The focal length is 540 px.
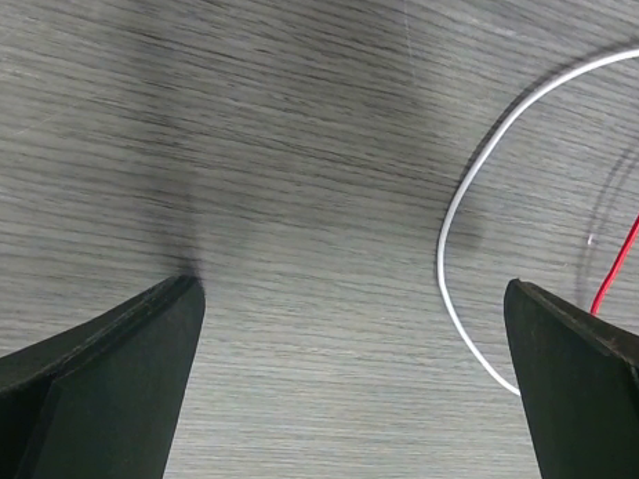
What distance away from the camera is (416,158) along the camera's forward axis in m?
0.142

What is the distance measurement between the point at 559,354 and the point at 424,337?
0.245 ft

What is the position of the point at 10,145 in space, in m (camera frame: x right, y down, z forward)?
(-0.070, -0.022, 0.128)

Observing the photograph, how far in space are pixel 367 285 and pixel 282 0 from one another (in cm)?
8.3

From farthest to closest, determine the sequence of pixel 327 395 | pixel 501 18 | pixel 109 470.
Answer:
pixel 327 395, pixel 501 18, pixel 109 470

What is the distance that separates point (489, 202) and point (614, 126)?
0.040 m

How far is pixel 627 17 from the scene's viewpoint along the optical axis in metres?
0.127

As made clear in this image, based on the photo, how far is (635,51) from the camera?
128mm

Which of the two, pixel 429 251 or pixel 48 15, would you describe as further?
pixel 429 251

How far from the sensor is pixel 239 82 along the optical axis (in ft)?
0.414

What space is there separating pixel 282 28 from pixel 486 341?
123 mm

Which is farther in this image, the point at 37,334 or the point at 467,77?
the point at 37,334

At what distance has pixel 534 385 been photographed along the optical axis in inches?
4.79

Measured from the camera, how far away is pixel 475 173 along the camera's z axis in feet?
0.481

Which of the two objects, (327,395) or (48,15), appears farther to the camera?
(327,395)

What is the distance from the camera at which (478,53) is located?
0.129 meters

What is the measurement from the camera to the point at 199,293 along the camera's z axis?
153 millimetres

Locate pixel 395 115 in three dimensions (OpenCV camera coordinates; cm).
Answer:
(1.9, -3.1, 13.5)

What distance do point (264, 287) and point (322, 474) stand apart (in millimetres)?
95

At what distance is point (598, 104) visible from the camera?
0.458ft

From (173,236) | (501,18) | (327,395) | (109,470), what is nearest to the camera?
(109,470)

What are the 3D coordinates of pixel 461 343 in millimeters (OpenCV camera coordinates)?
(49, 35, 183)

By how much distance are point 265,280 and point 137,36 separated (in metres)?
0.072
